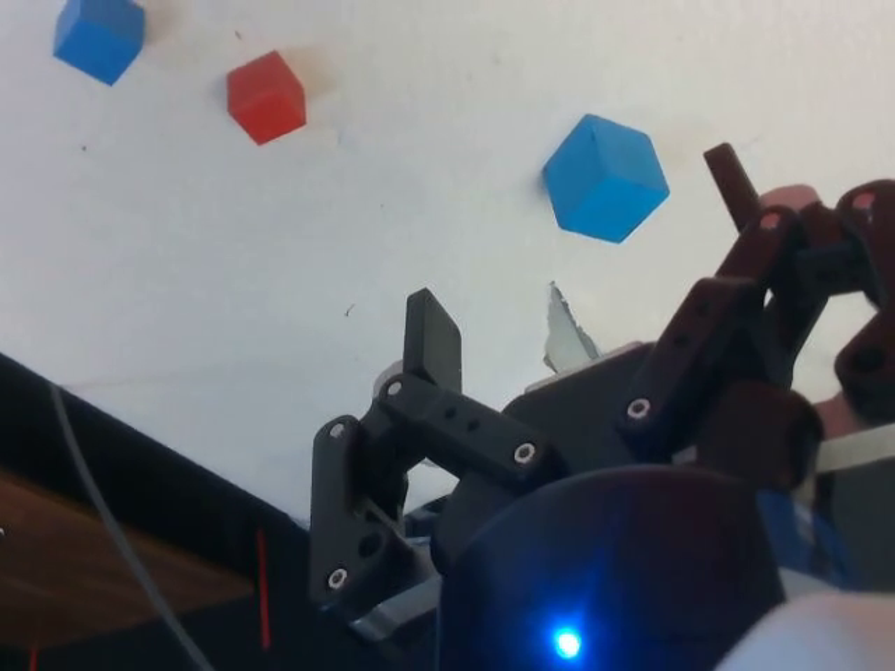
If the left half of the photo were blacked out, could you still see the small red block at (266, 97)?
No
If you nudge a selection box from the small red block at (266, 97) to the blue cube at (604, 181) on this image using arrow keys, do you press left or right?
Right
